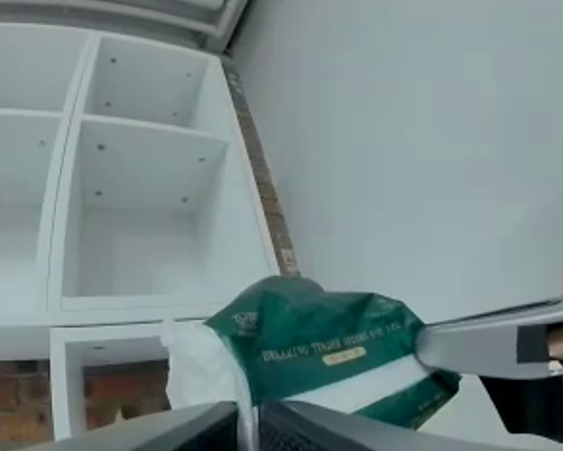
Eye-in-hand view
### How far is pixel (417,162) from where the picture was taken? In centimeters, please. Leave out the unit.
58.7

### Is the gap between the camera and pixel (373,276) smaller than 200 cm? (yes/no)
Yes.

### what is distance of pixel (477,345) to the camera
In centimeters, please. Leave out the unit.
13.1

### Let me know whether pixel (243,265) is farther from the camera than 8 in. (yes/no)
Yes.

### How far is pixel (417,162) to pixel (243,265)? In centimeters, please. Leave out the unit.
41.5

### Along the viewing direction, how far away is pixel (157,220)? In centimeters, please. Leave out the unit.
62.4

